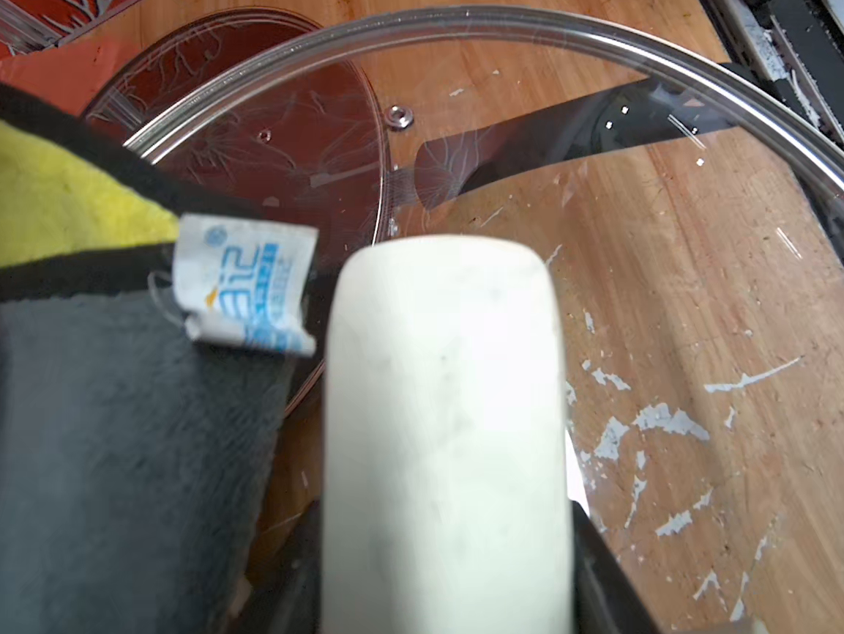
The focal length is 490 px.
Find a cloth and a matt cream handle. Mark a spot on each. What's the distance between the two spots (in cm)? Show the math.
Cloth: pixel (115, 429), depth ≈ 9.1 cm
Matt cream handle: pixel (441, 429), depth ≈ 7.6 cm
Gap across the image ≈ 6.1 cm
Depth gap = 9.1 − 7.6 = 1.5 cm
Total distance = √(gap across the image² + depth gap²) = √(6.1² + 1.5²) = 6.3 cm
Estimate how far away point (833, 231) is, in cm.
27.8
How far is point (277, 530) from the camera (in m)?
0.21
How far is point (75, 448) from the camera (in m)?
0.09
